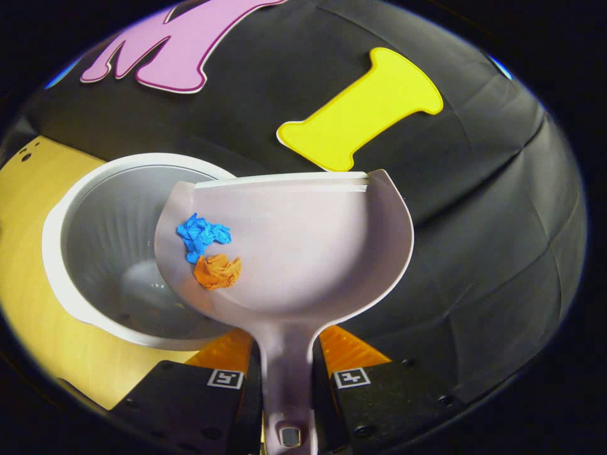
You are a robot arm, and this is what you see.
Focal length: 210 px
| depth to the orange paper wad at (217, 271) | 15.0 centimetres. |
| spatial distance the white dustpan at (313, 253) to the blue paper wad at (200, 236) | 9.9 centimetres. |
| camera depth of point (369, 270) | 15.5 centimetres. |
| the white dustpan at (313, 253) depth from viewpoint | 16.9 centimetres. |
